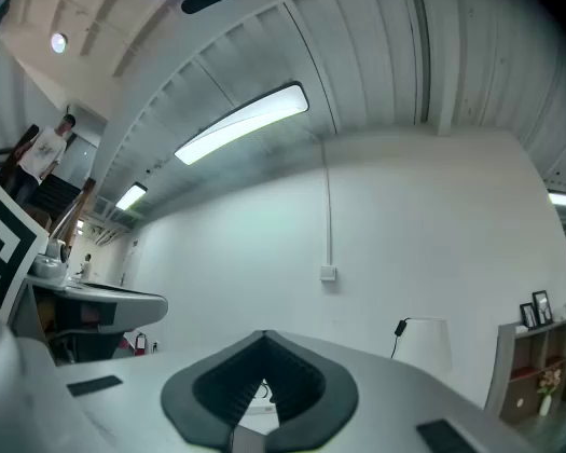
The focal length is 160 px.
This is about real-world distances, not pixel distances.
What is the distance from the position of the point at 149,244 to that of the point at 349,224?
2.743 m

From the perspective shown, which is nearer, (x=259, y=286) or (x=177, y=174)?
(x=259, y=286)

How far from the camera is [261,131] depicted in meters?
1.418

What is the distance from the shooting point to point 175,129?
1.323 m

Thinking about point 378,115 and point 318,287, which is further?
point 378,115

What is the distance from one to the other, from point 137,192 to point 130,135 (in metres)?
0.750

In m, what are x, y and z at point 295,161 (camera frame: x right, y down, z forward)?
(0.119, -0.573, 1.413)

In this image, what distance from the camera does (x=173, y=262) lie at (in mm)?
1557

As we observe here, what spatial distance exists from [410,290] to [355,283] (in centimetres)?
28.3

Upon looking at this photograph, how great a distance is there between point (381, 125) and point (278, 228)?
123.6 centimetres

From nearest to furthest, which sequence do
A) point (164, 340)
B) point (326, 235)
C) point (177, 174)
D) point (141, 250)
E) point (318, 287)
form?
point (318, 287)
point (326, 235)
point (164, 340)
point (177, 174)
point (141, 250)

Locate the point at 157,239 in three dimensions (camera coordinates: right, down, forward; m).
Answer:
(-1.809, 0.154, 1.965)

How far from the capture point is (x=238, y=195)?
153.1cm

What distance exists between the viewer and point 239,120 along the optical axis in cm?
97.2

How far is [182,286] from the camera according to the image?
1.332 m

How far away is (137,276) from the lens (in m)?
1.869

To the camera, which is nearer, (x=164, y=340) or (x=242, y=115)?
(x=242, y=115)

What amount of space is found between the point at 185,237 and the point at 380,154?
1.987 metres

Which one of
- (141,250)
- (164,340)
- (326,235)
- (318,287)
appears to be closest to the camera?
(318,287)

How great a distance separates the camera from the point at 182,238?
1.660 metres

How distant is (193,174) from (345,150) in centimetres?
174.3

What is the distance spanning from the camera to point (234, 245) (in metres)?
1.271

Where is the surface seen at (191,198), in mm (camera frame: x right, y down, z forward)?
(-1207, -394, 1974)
